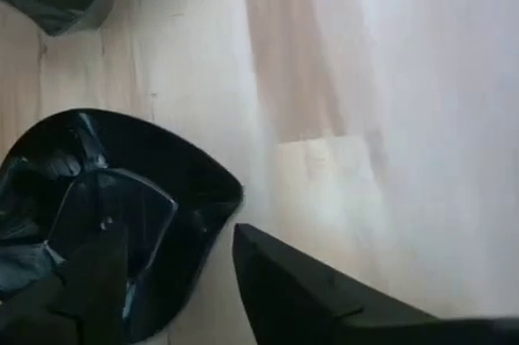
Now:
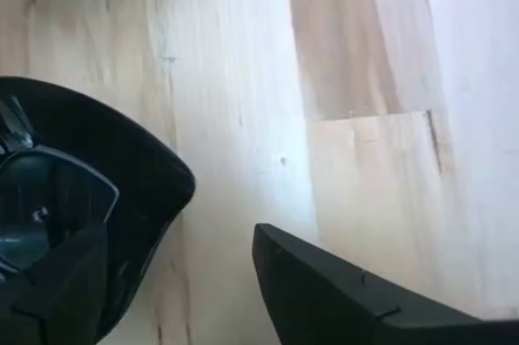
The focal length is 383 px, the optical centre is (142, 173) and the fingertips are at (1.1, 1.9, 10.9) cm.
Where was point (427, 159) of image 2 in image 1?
[368, 174]
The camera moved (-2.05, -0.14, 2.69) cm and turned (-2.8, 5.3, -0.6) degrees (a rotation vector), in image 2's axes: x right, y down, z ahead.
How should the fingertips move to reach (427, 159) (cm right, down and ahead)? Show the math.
Same point in image 1: (368, 174)
Lens distortion: small
Corrected for the turn = (368, 174) rotated by (2.8, -5.3, 0.6) degrees = (323, 158)
Shift in x = 323 − 427 = -104 px
Pixels from centre = 323 − 142 = 181 px
Depth = (focal length × move right − pixels from centre × move ahead) ÷ shift = (383 × (-2.05) − 181 × 2.69) ÷ (-104) = (-785.15 − 486.89) ÷ (-104) = -1272.04 ÷ (-104) = 12.2 cm
Right of the camera = (x − centre x) × depth ÷ focal length = (427 − 142) × 12.2 ÷ 383 = 9.1 cm
Down from the camera = (y − centre y) × depth ÷ focal length = (159 − 173) × 12.2 ÷ 383 = -0.4 cm
Offset = (right, down, depth) − fingertips = (9.1, -0.4, 12.2) − (1.1, 1.9, 10.9) = (8.0, -2.3, 1.3) cm
Between the fingers? no
